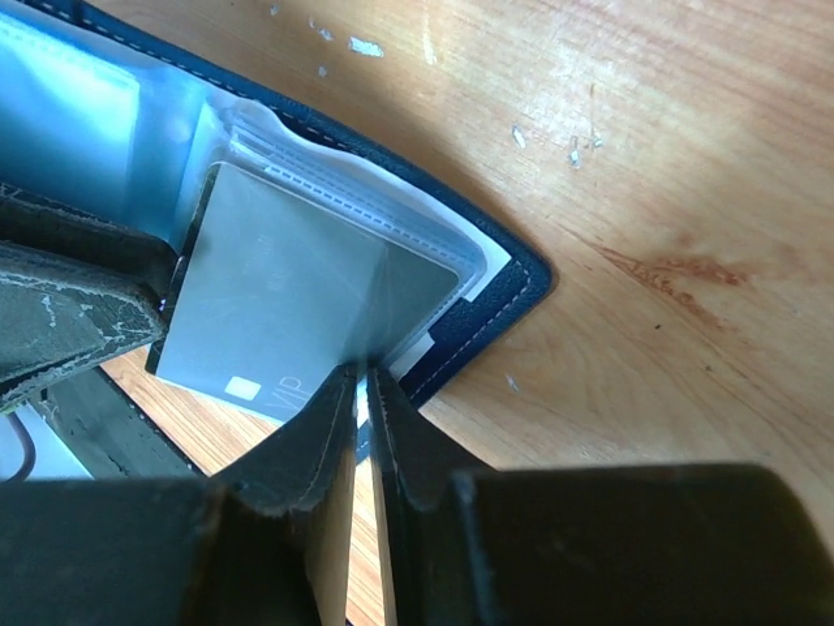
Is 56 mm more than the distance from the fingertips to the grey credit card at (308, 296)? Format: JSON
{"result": true}
